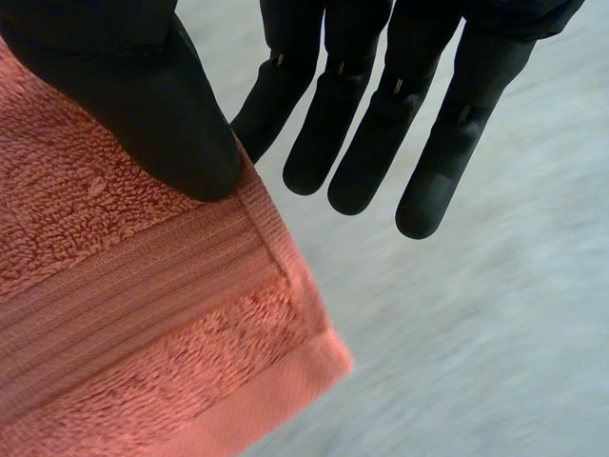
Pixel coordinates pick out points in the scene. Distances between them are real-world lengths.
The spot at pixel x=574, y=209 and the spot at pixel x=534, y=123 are 16.3 cm apart.
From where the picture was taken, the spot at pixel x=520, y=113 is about 60.1 cm away.
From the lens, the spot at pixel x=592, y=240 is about 63.4 cm away.
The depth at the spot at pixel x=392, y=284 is 55.0 cm.
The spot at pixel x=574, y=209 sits 62.6 cm from the camera.
